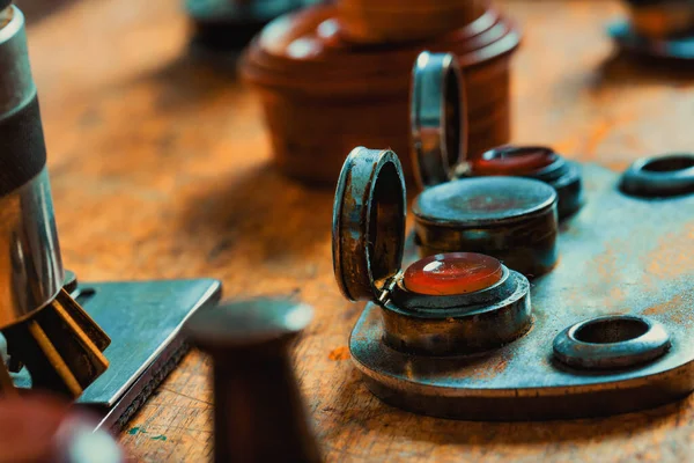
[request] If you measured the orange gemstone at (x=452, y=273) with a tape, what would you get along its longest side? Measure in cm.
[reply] 2.7 cm
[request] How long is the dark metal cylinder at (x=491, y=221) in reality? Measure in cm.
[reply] 4.4 cm
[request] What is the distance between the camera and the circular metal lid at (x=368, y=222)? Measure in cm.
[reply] 39.0 cm
